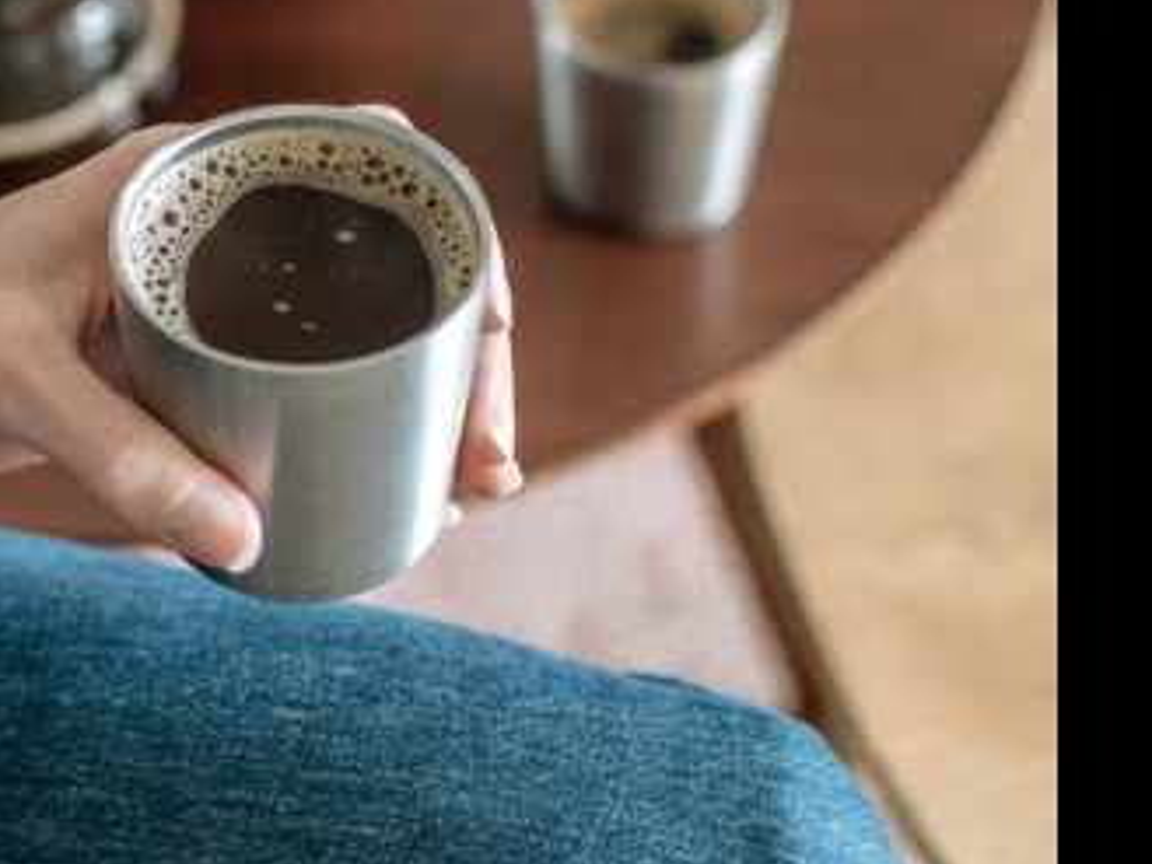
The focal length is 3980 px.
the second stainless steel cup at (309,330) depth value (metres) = 0.733
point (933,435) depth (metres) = 1.473
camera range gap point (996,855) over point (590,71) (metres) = 0.205
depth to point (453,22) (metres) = 1.178
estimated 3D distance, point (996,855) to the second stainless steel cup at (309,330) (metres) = 0.619
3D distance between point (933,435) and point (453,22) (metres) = 0.373
